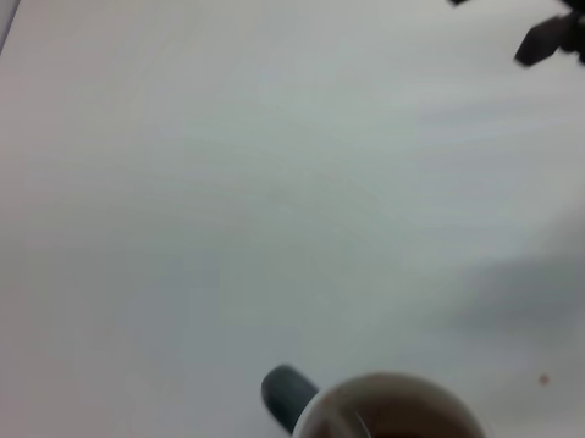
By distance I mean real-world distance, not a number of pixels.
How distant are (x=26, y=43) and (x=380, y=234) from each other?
38.8 cm

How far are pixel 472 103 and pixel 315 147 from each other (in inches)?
4.45

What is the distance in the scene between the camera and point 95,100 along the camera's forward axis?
23.54 inches

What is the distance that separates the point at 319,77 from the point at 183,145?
0.386 feet

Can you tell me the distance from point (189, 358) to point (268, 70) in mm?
258

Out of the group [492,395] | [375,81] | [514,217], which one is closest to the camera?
[492,395]

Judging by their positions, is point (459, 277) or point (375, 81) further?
point (375, 81)

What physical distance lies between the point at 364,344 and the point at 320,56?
0.861 ft

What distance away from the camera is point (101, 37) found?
2.140ft

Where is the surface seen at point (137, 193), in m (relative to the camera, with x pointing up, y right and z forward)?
(0.018, -0.111, 0.526)

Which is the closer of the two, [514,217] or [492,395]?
[492,395]

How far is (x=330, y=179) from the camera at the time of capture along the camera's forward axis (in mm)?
508

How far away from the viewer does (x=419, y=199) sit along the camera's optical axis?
48.6 centimetres

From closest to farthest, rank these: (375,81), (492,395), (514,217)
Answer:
(492,395) → (514,217) → (375,81)

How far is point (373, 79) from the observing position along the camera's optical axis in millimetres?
566

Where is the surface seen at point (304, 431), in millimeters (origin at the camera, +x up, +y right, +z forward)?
(-89, 5, 308)

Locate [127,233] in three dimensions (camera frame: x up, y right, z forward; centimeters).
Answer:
(-1.0, -11.3, 50.4)

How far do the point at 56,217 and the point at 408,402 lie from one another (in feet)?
1.010

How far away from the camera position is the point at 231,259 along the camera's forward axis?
0.476 meters

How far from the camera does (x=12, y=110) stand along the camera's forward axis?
23.84 inches

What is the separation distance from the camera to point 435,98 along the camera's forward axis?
0.544 meters

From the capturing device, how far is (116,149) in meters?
0.559
